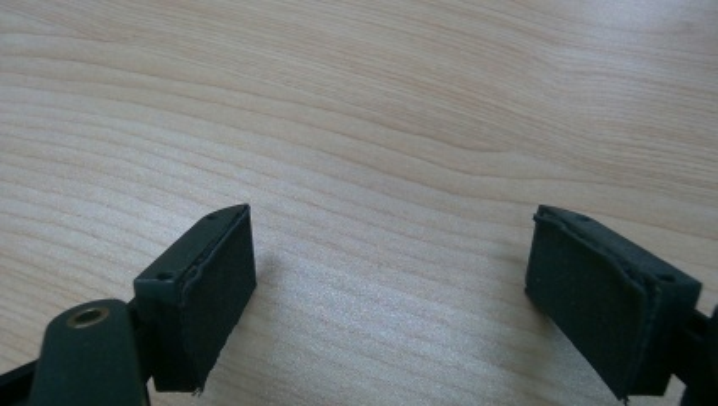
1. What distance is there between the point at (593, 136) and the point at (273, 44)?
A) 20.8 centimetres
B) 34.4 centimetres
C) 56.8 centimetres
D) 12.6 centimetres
D
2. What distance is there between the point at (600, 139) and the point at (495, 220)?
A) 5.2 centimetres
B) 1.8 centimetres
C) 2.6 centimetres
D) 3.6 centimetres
A
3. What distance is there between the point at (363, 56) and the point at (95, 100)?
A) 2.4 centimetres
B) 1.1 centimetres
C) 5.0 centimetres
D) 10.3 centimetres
D
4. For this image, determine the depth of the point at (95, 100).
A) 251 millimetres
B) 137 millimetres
B
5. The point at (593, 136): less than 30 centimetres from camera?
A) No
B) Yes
B
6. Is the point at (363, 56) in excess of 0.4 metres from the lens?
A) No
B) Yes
A
